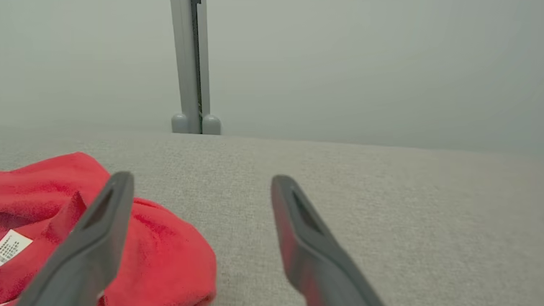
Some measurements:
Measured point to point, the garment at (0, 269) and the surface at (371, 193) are 31.2cm apart.
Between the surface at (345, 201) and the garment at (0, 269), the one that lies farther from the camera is the surface at (345, 201).
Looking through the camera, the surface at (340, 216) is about 31.9cm away.
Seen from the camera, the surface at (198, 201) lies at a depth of 32.1cm.
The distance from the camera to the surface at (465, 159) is 43.1cm.
